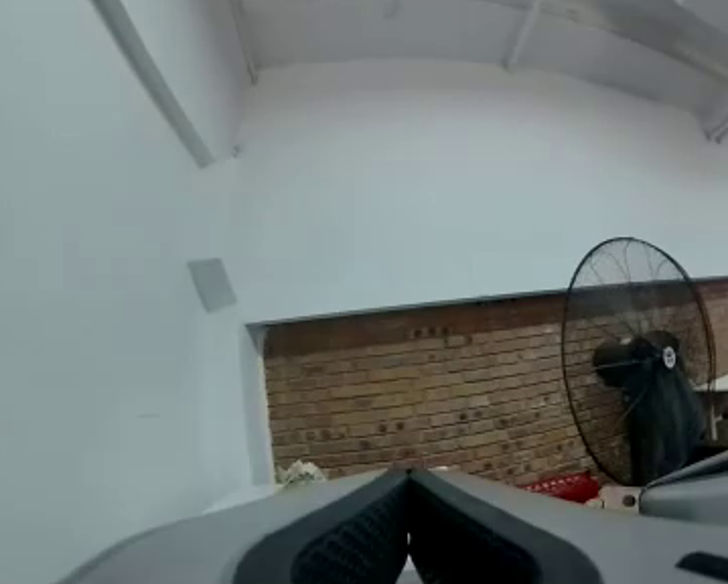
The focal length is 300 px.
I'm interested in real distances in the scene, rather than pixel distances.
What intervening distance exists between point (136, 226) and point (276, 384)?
858 millimetres

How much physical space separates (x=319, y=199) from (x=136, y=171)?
78.4cm

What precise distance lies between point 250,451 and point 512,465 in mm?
1148

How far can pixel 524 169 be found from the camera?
1.494 m

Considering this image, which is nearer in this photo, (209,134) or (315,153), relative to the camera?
(209,134)

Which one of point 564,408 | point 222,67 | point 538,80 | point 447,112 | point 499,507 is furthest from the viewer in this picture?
point 538,80

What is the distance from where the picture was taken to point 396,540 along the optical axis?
8.6cm

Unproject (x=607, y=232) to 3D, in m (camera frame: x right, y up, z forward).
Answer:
(1.320, 0.359, 1.367)

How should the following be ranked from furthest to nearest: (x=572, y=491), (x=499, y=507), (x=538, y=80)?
1. (x=538, y=80)
2. (x=572, y=491)
3. (x=499, y=507)

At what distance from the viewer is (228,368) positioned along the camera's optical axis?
1184 mm

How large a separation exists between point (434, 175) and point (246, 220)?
0.946 metres

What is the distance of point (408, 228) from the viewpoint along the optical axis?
138.8cm

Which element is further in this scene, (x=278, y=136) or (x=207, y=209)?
(x=278, y=136)

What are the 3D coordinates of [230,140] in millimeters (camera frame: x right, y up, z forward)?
(-718, 803, 1518)

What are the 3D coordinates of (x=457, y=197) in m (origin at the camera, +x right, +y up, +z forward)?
(0.450, 0.472, 1.436)

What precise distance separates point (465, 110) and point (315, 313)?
57.83 inches

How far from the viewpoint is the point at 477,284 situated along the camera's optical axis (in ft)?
4.256

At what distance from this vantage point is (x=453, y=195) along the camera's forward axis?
1439mm

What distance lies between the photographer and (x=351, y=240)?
138.0 cm

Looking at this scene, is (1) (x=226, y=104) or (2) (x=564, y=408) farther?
(1) (x=226, y=104)

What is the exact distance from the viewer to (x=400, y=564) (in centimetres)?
8.7

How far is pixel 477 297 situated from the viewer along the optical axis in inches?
50.34

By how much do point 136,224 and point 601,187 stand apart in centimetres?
222.5
